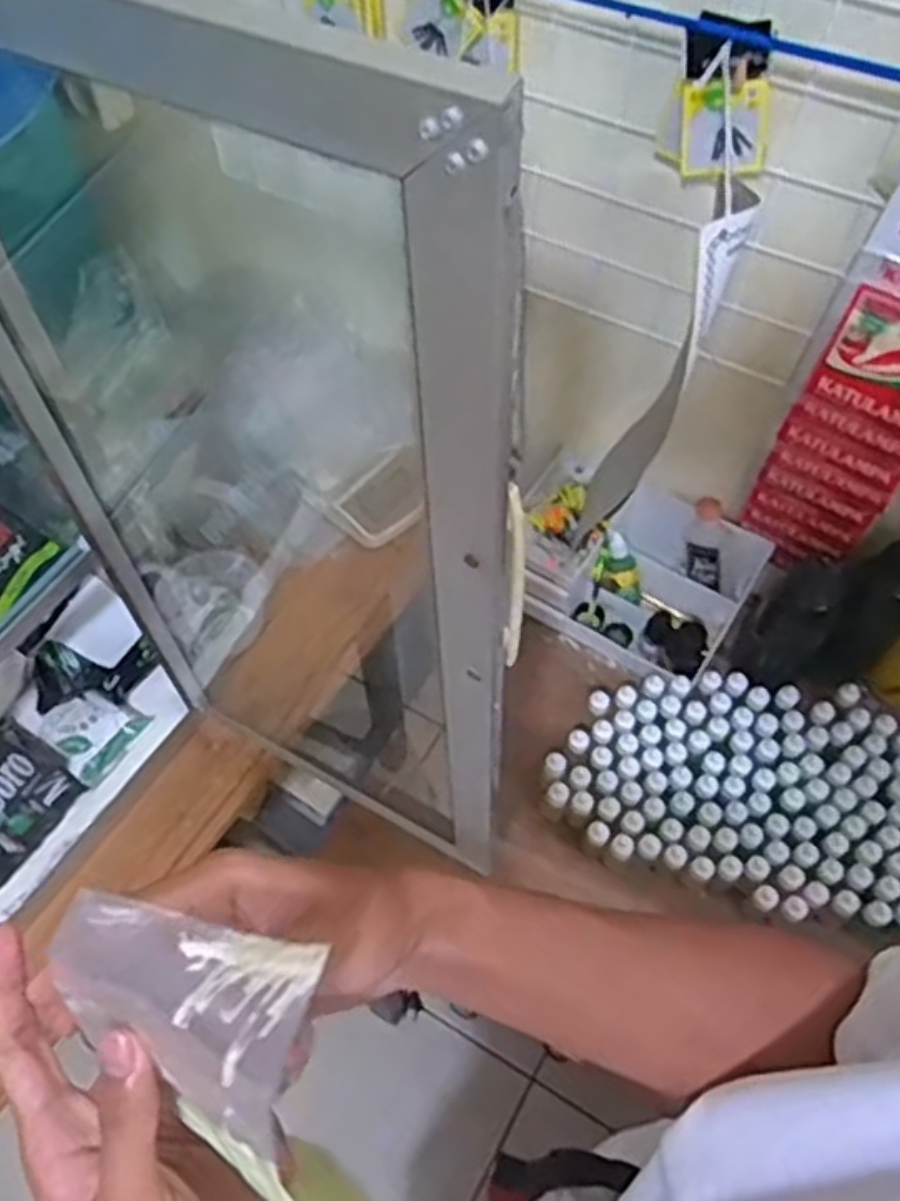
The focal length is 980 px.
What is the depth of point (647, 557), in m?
0.913
